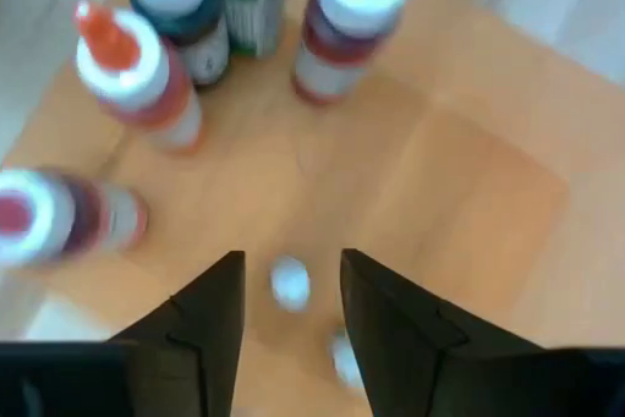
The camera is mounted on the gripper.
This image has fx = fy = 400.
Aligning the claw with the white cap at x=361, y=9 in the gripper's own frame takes 22 mm right and 70 mm up.
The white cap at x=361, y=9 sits 84 mm from the gripper's fingertips.
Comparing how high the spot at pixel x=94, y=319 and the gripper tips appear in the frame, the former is lower.
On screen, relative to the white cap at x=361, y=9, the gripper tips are lower.
